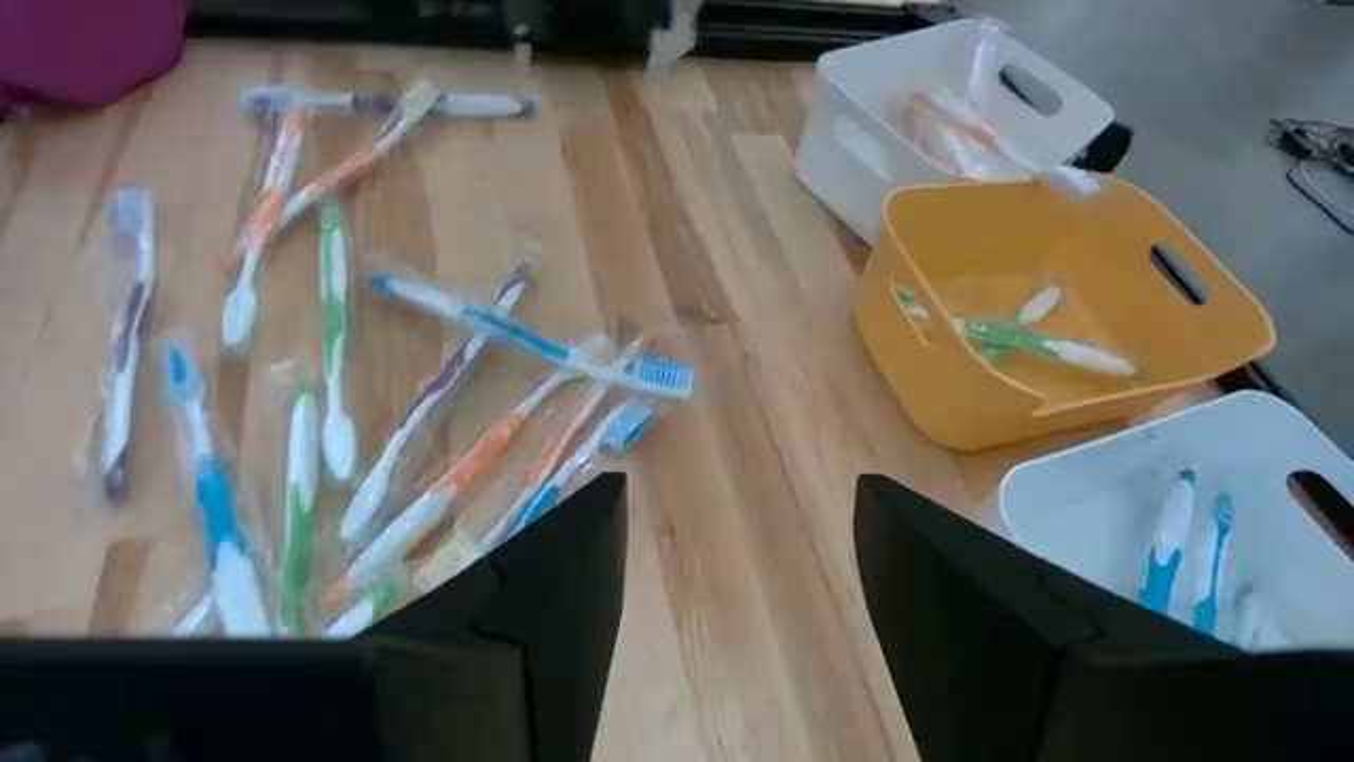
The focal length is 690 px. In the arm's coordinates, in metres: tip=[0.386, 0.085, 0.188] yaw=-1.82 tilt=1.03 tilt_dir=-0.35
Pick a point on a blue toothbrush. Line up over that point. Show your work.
Blue toothbrush: pixel (238, 593)
Where the gripper would land: (617, 743)
Error right in the picture ≈ -0.146 m
Error up in the picture ≈ 0.039 m
Picture right, in the arm's axes = (cos(yaw), sin(yaw)) = (cos(-1.82), sin(-1.82)) = (-0.247, -0.969)
Picture up, in the arm's axes = (-sin(yaw), cos(yaw)) = (0.969, -0.247)
Move = error right × picture right + error up × picture up = -0.146 × (-0.247, -0.969) + 0.039 × (0.969, -0.247) = (0.074, 0.132) m
Goal = tip + move = (0.386, 0.085) + (0.074, 0.132) = (0.460, 0.217) m
Distance to move = √(0.074² + 0.132²) = 0.151 m
Lined up to begin with (within 0.02 m)? 0.151 ≥ 0.02, so no
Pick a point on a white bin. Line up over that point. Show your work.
White bin: pixel (857, 159)
Where the gripper would land: (617, 743)
Error right in the picture ≈ 0.131 m
Error up in the picture ≈ 0.337 m
Picture right, in the arm's axes = (cos(yaw), sin(yaw)) = (cos(-1.82), sin(-1.82)) = (-0.247, -0.969)
Picture up, in the arm's axes = (-sin(yaw), cos(yaw)) = (0.969, -0.247)
Move = error right × picture right + error up × picture up = 0.131 × (-0.247, -0.969) + 0.337 × (0.969, -0.247) = (0.294, -0.210) m
Goal = tip + move = (0.386, 0.085) + (0.294, -0.210) = (0.680, -0.125) m
Distance to move = √(0.294² + (-0.210)²) = 0.361 m
Lined up to begin with (within 0.02 m)? 0.361 ≥ 0.02, so no
